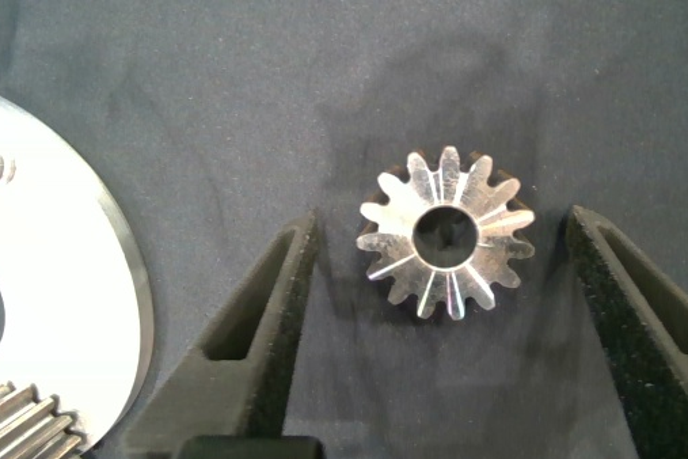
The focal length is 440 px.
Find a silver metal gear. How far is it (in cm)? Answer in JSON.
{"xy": [444, 205], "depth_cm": 11.4}
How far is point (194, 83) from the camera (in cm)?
12.3
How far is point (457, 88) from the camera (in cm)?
11.8
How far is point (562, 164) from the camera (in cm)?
12.1
